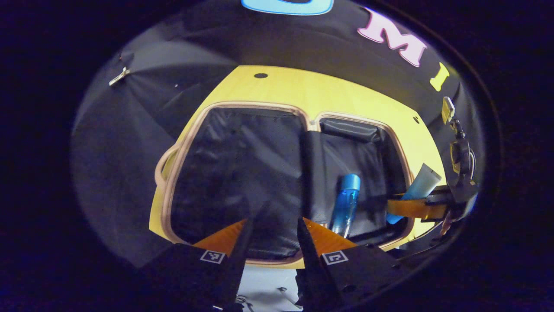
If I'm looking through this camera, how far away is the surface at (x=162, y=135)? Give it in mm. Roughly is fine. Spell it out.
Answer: Four hundred forty-six millimetres.
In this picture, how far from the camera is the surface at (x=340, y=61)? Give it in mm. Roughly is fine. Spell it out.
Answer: Three hundred ninety-four millimetres.
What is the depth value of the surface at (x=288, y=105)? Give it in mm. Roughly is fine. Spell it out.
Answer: Two hundred eighty-two millimetres.
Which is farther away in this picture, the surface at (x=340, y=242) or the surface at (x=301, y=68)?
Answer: The surface at (x=301, y=68).
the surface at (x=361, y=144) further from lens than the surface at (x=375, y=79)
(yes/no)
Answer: No.
